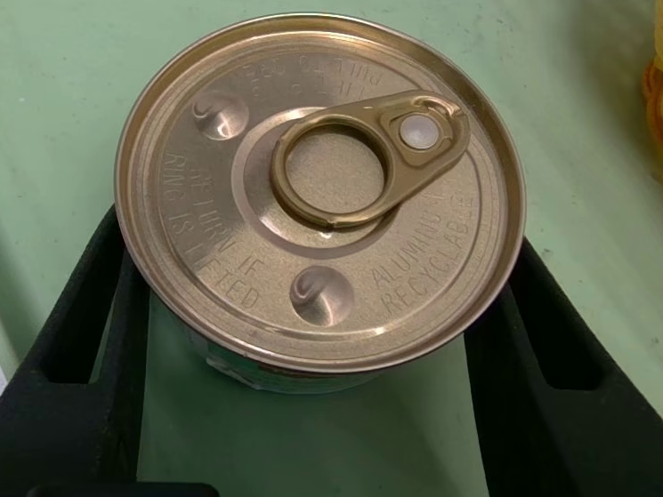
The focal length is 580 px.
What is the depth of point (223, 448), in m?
0.11
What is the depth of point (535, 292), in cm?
9.6
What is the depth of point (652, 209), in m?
0.14
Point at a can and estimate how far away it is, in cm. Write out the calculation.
Location: (319, 192)
Opposite edges: (143, 273), (497, 113)
Apparent size = √((497 - 143)² + (273 - 113)²) = 388 px
Actual size ≈ 6.7 cm
Distance from the camera = focal length × actual size / apparent size = 580 × 6.7 / 388 = 10.0 cm
